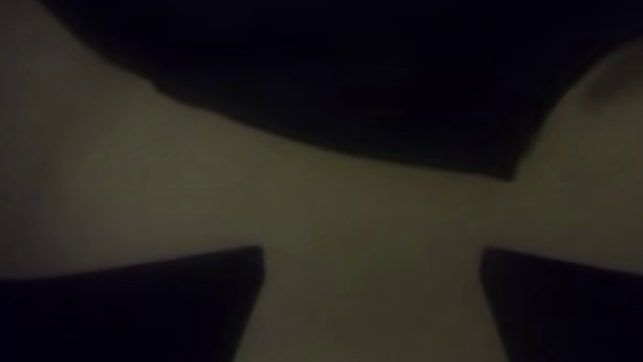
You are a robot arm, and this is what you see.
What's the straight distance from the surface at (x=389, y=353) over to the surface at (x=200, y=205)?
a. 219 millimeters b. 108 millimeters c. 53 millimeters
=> b
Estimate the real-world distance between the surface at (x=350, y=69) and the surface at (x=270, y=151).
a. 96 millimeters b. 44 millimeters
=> b
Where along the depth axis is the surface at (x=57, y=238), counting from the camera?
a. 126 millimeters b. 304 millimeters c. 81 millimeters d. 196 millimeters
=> d
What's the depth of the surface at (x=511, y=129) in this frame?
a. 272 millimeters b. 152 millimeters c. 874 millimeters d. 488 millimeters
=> b
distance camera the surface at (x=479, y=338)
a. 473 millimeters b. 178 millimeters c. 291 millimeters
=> b
